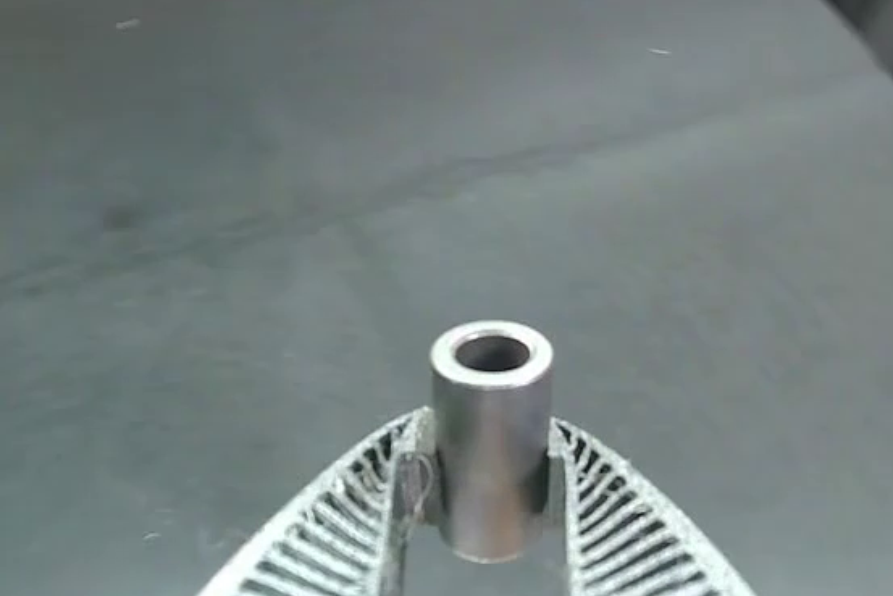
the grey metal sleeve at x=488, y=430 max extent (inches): 1.7
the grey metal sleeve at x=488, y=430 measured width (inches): 0.7
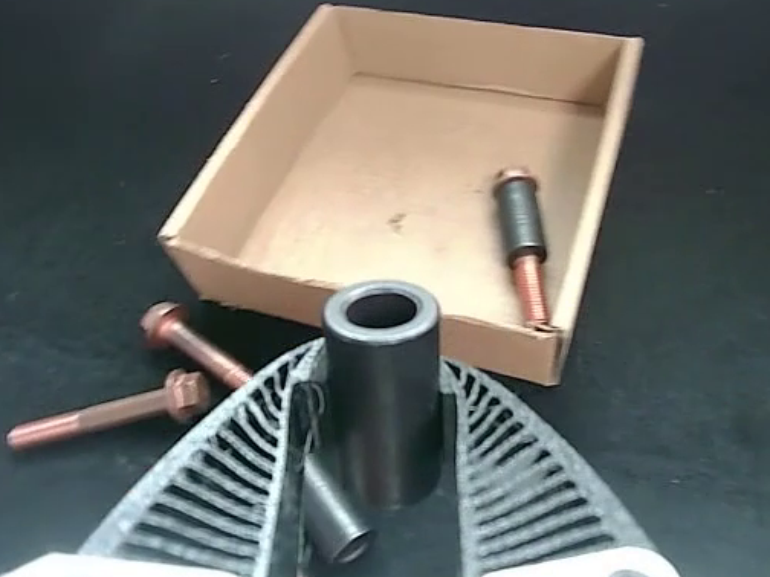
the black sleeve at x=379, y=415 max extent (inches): 1.6
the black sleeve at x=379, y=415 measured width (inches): 0.8
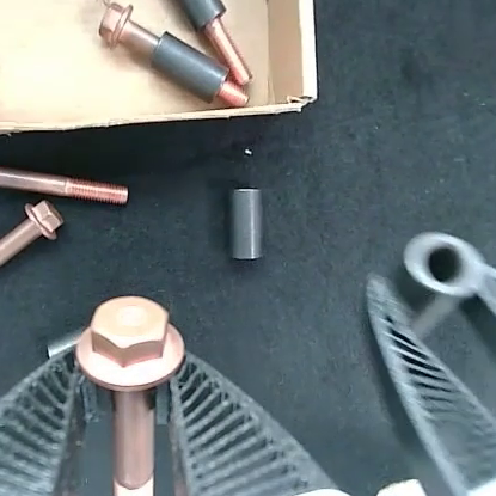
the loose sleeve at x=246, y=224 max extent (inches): 1.4
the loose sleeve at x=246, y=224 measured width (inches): 0.6
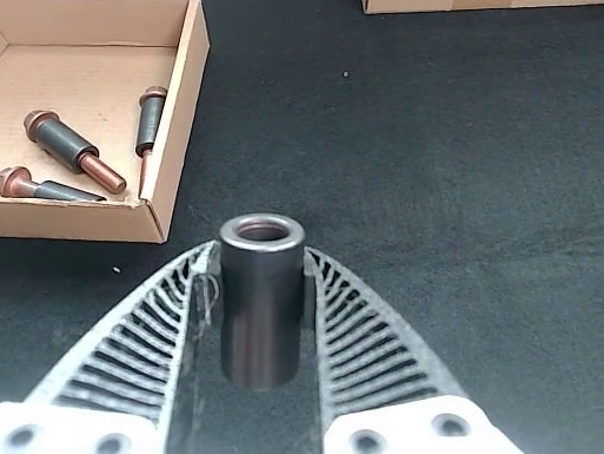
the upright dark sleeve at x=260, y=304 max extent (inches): 1.6
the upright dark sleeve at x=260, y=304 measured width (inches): 0.7
